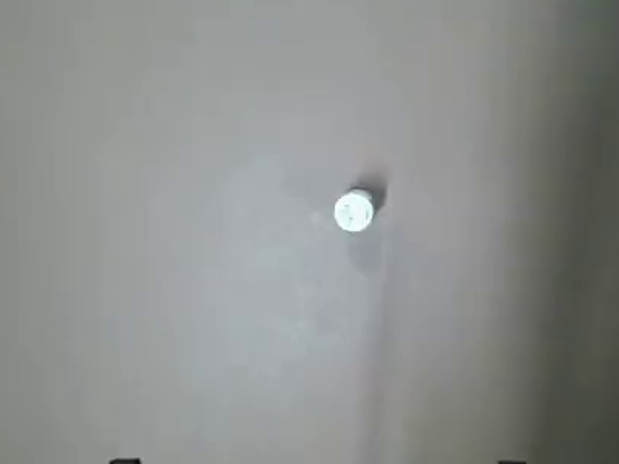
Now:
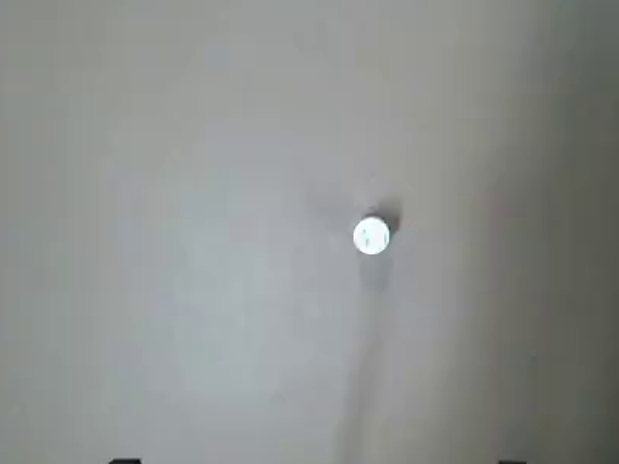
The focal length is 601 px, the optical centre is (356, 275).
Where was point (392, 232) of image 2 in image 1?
[377, 207]
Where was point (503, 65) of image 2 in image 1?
[483, 13]
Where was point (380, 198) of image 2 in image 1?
[360, 174]
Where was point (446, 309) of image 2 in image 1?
[443, 282]
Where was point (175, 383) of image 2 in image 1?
[176, 376]
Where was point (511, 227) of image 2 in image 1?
[506, 190]
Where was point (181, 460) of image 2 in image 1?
[191, 450]
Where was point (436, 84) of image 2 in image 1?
[410, 42]
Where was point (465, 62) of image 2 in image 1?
[440, 14]
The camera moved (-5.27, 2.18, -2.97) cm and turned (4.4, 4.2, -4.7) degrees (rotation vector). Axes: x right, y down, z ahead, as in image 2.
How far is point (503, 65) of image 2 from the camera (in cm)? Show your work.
Match in image 1: (483, 13)
Lens distortion: small
With the camera's turn undone = (483, 13) rotated by (-4.4, -4.2, 4.7) degrees = (453, 78)
Disparity in x = 453 - 503 = -50 px
Pixels from centre = 453 - 356 = 97 px
Depth = (focal length * move right - pixels from centre * move ahead) / disparity = (601 * (-5.27) - 97 * (-2.97)) / (-50) = (-3167.27 - (-288.09)) / (-50) = -2879.18 / (-50) = 57.6 cm
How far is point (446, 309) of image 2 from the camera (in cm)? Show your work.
Match in image 1: (443, 282)
Lens distortion: small
With the camera's turn undone = (443, 282) rotated by (-4.4, -4.2, 4.7) degrees = (396, 333)
Disparity in x = 396 - 446 = -50 px
Pixels from centre = 396 - 356 = 40 px
Depth = (focal length * move right - pixels from centre * move ahead) / disparity = (601 * (-5.27) - 40 * (-2.97)) / (-50) = (-3167.27 - (-118.8)) / (-50) = -3048.47 / (-50) = 61.0 cm
